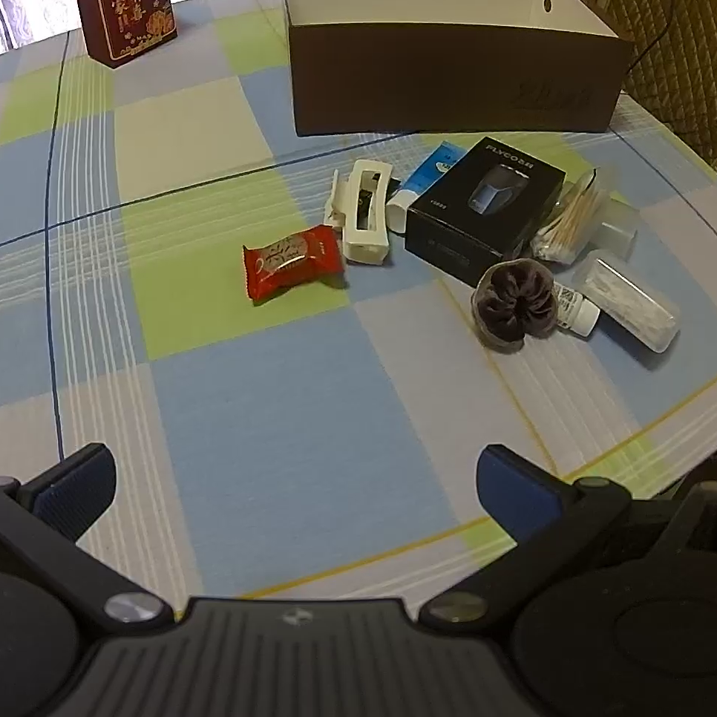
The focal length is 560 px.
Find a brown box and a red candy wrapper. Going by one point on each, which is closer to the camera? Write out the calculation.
Brown box: at (401, 38), depth ≈ 40.9 cm
Red candy wrapper: at (302, 256), depth ≈ 36.9 cm
Compare the depths: 36.9 < 40.9
Closer to the camera: red candy wrapper
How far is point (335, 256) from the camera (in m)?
0.379
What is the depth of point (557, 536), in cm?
7.5
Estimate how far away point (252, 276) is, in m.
0.382
